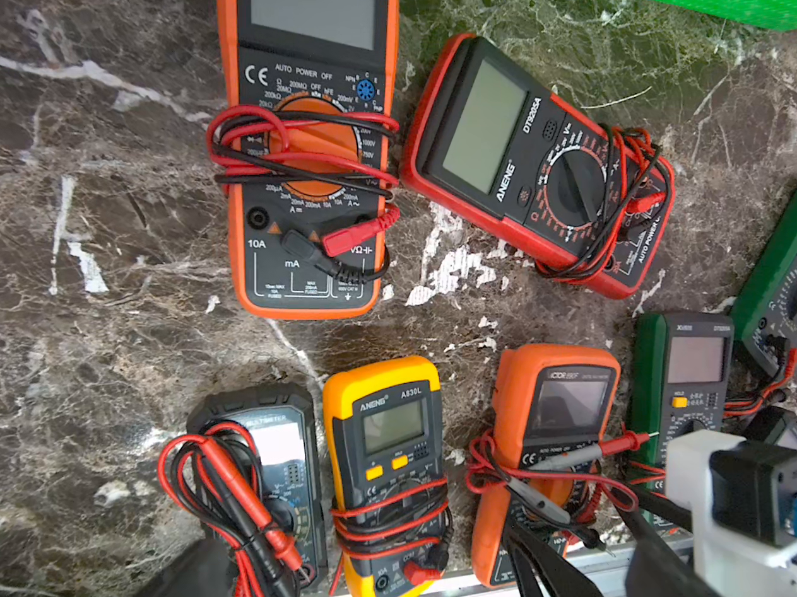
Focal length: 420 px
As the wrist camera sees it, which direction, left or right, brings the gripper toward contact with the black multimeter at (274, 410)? left
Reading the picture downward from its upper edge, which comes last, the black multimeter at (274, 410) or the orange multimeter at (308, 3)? the black multimeter
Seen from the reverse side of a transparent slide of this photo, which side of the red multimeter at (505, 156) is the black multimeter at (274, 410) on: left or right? right
